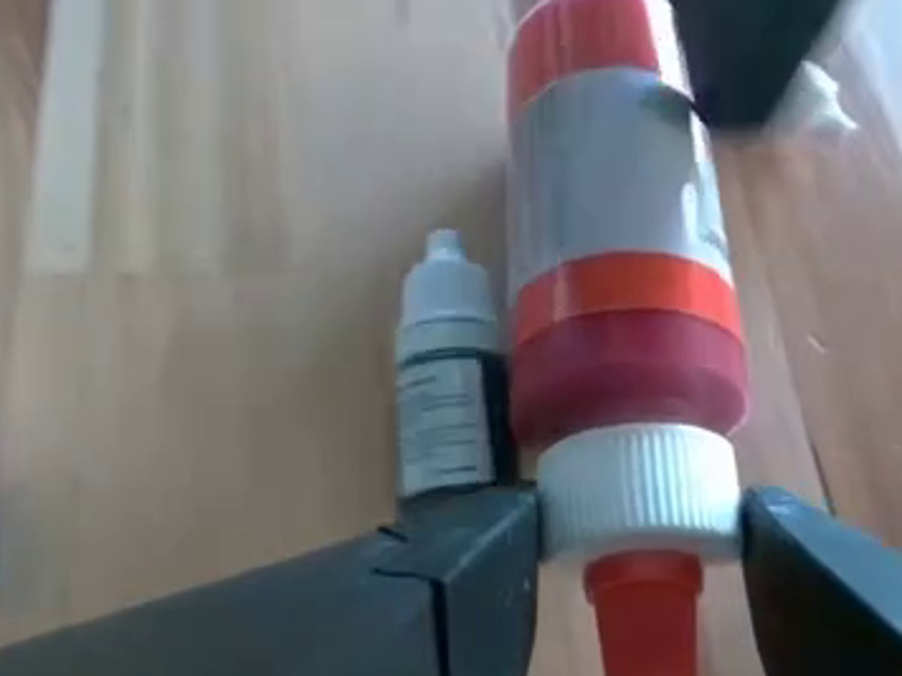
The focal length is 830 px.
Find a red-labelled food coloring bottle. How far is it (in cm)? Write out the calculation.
Location: (627, 327)
Endpoints: (513, 381), (746, 381)
Size in the image = 746 - 513 = 233 px
True size ≈ 3.0 cm
Distance from the camera = focal length × true size / size in the image = 830 × 3.0 / 233 = 10.7 cm
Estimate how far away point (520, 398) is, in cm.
10.5
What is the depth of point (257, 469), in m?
0.125
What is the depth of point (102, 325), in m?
0.128
